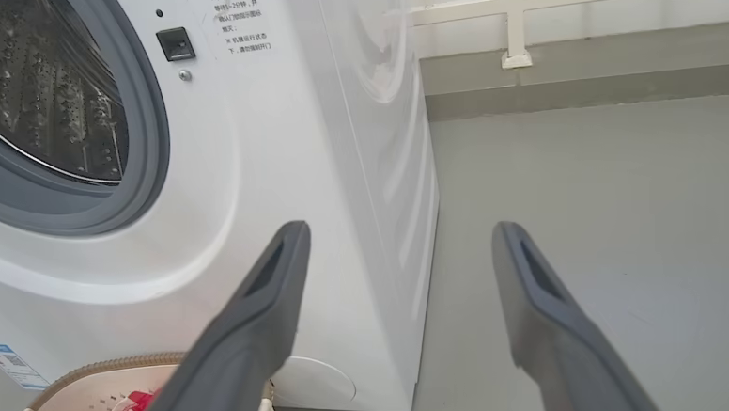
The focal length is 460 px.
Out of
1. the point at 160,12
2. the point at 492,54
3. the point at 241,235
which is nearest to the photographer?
the point at 160,12

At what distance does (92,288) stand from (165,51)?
0.967ft

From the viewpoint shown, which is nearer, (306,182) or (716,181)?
(306,182)

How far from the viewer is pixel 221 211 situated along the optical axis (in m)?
0.377

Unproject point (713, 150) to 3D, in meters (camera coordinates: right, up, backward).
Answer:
(0.593, 0.092, -0.726)

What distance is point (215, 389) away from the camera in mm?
65

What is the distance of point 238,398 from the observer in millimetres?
67

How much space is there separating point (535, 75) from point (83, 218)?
32.51 inches

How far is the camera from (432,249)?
66.1 centimetres

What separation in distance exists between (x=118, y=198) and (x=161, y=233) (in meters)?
0.047

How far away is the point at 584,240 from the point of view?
0.646 metres

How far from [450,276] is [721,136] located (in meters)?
0.556

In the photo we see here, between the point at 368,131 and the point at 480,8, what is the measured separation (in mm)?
641

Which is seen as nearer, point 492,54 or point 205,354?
point 205,354

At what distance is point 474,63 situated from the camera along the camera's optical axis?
1003 mm

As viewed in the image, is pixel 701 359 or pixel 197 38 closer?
pixel 197 38

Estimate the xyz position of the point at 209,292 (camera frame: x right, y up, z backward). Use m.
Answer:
(-0.137, -0.077, -0.427)

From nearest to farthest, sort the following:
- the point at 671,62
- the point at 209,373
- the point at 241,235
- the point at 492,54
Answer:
the point at 209,373 → the point at 241,235 → the point at 671,62 → the point at 492,54

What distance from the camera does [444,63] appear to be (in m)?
1.033

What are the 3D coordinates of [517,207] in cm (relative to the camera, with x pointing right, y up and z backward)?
(24.8, -0.4, -72.4)

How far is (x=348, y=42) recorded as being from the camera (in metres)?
0.343

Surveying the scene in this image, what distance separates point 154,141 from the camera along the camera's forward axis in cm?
35.2

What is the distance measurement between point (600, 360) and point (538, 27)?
3.498ft
